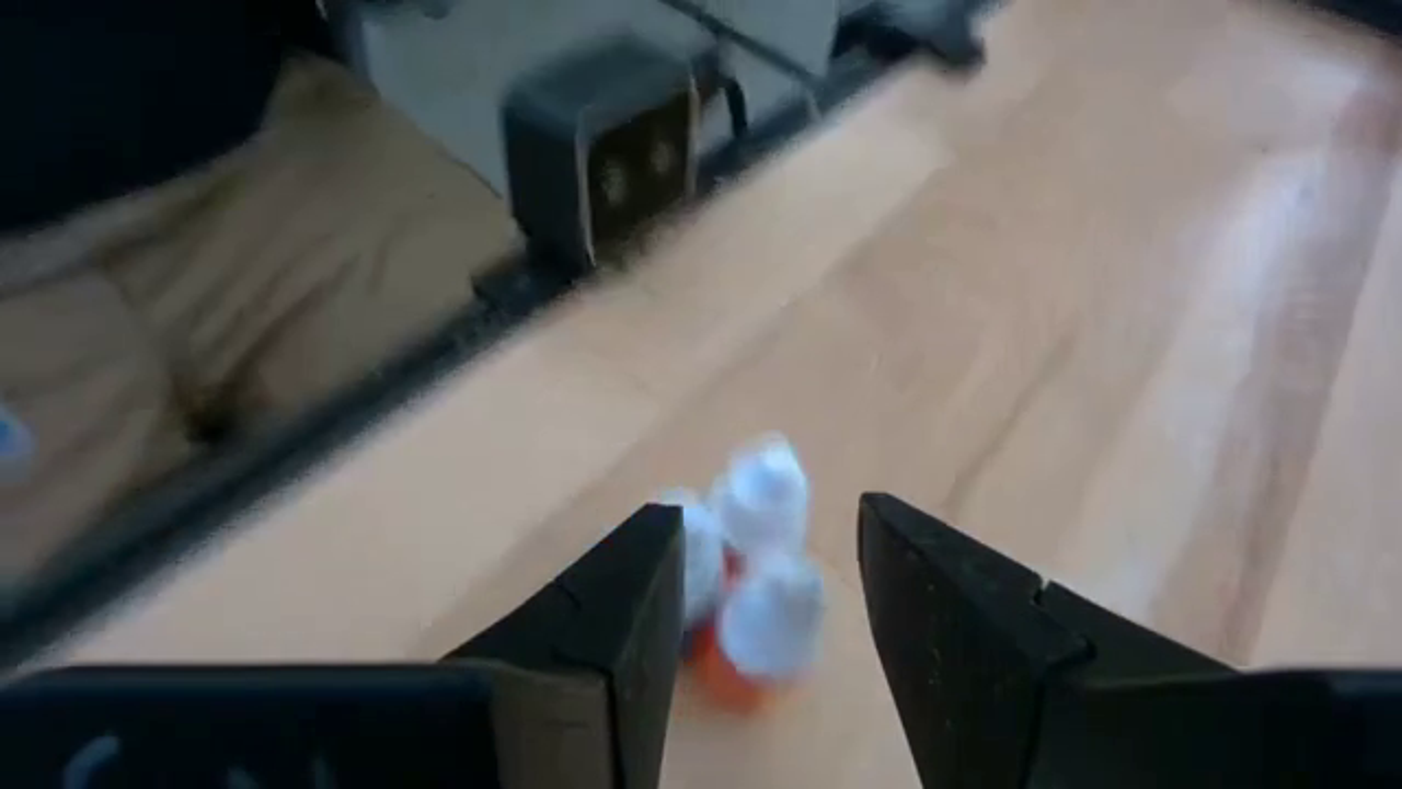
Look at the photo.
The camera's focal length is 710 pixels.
For a 3 cm opening, is the bottle located at (761,485) narrow enough?
Answer: yes
For a 4 cm opening, is the white cap located at (772,612) narrow enough?
Answer: yes
